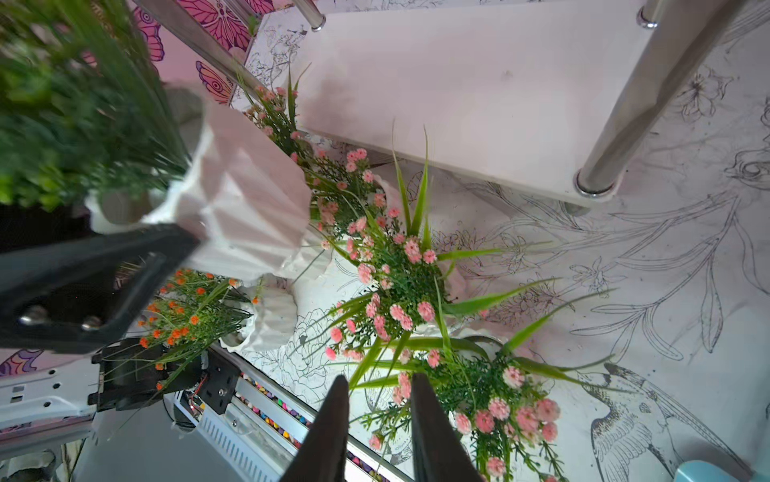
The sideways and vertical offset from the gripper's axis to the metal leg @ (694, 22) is 5.1 in right and 4.4 in up.
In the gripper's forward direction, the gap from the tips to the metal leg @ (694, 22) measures 2.9 in.
